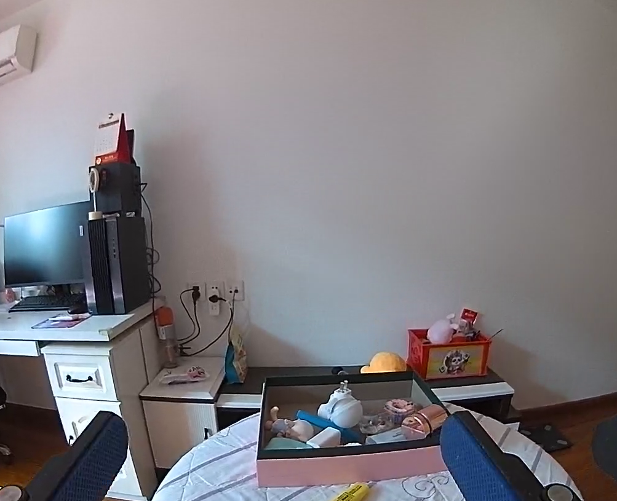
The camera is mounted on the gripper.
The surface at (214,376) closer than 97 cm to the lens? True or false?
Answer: false
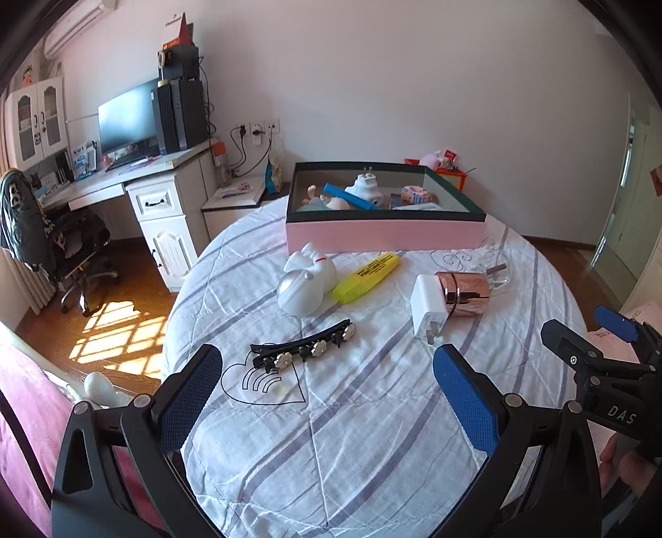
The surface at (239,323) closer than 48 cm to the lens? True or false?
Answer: true
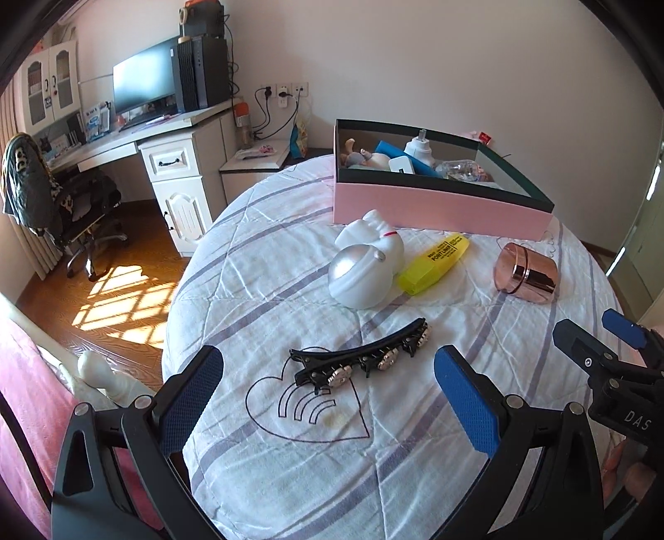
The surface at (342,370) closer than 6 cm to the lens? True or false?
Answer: false
